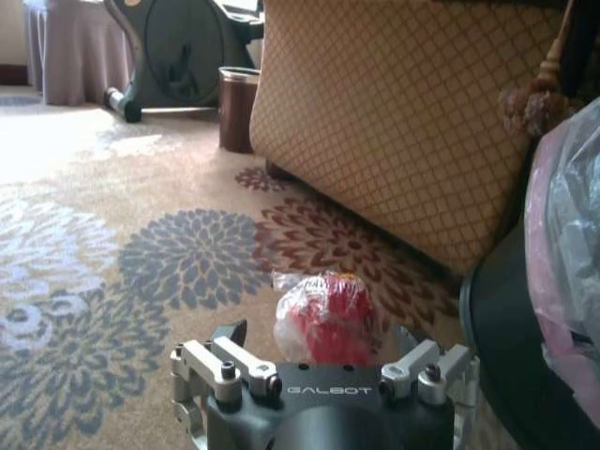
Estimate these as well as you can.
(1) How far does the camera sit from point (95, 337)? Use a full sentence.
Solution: Point (95, 337) appears at a camera distance of 50.7 centimetres.
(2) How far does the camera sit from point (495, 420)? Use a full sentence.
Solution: Point (495, 420) appears at a camera distance of 47.5 centimetres.
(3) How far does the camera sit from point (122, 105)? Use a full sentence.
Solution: Point (122, 105) appears at a camera distance of 153.8 centimetres.
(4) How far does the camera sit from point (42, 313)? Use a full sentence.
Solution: Point (42, 313) appears at a camera distance of 53.4 centimetres.
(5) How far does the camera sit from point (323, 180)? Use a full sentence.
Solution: Point (323, 180) appears at a camera distance of 92.6 centimetres.
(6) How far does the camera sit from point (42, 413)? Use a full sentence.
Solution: Point (42, 413) appears at a camera distance of 40.4 centimetres.
